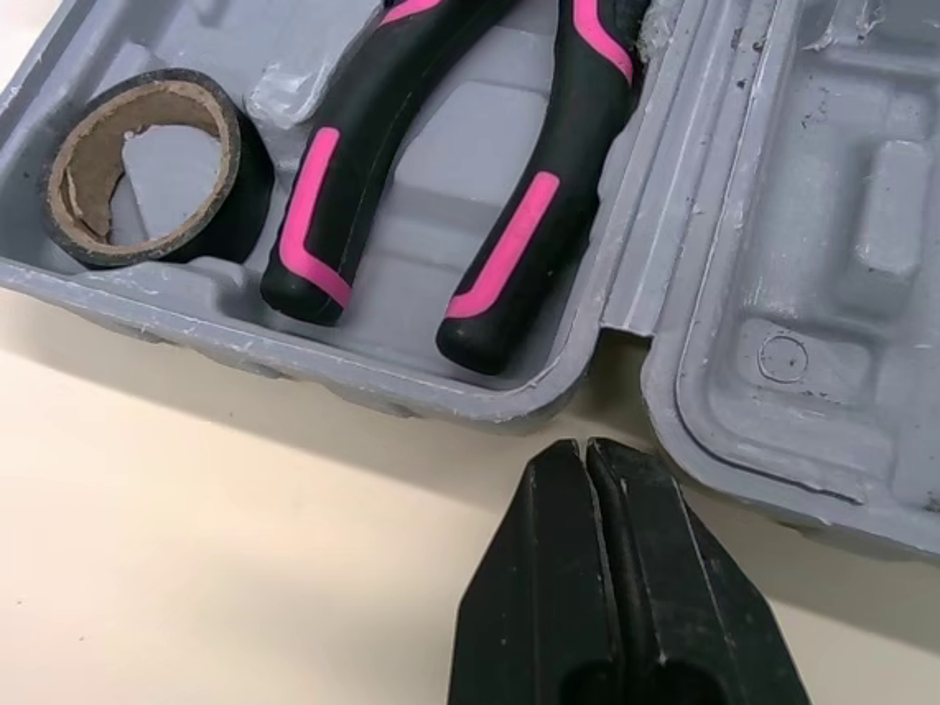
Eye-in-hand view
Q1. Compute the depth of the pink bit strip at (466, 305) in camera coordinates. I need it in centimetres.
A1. ~9.6 centimetres

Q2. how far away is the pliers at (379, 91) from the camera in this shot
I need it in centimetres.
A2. ~11.6 centimetres

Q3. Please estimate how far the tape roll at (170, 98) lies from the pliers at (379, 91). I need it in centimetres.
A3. ~4.4 centimetres

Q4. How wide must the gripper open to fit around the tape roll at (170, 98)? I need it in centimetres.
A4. ~4.2 centimetres

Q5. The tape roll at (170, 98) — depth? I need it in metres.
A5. ~0.125 metres

